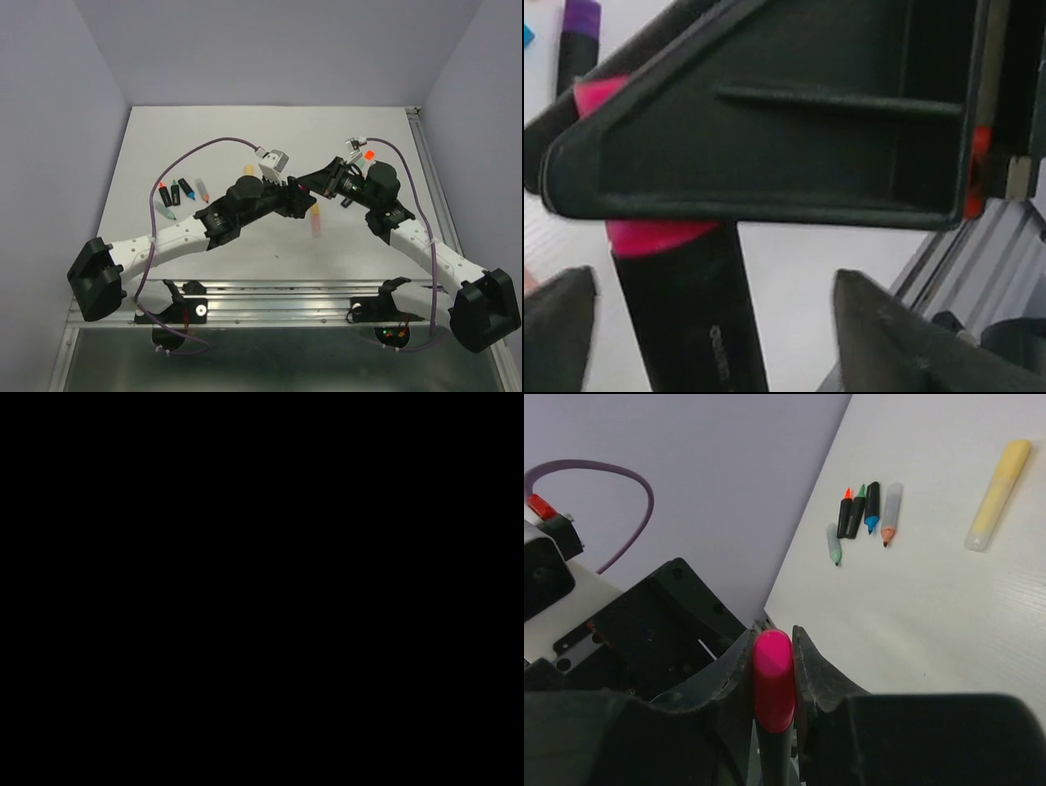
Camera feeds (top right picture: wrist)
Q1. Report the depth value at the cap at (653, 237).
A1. approx. 11.8 cm

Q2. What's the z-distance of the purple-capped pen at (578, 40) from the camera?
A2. approx. 42.1 cm

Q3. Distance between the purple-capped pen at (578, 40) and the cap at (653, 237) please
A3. approx. 34.3 cm

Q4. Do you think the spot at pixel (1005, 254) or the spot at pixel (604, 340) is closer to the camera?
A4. the spot at pixel (604, 340)

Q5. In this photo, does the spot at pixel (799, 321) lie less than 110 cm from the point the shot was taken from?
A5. yes

